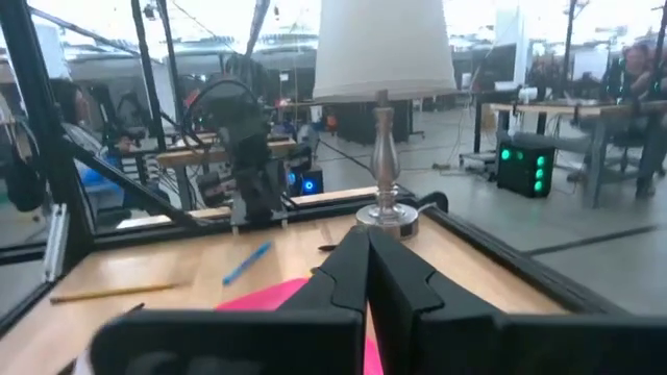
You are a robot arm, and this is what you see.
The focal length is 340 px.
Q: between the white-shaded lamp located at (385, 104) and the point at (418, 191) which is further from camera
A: The point at (418, 191).
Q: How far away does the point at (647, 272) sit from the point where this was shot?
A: 6.7 feet.
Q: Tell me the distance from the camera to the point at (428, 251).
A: 2.0 feet.
